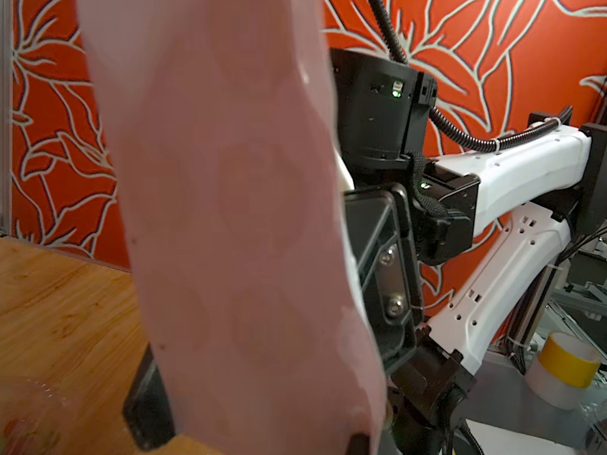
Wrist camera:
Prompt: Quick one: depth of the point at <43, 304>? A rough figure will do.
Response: 24 in

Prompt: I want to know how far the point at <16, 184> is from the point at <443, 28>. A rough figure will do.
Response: 32 in

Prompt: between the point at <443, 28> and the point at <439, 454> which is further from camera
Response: The point at <443, 28>

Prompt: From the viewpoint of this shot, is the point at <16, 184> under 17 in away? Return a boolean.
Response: False

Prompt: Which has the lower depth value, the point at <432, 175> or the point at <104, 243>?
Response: The point at <432, 175>

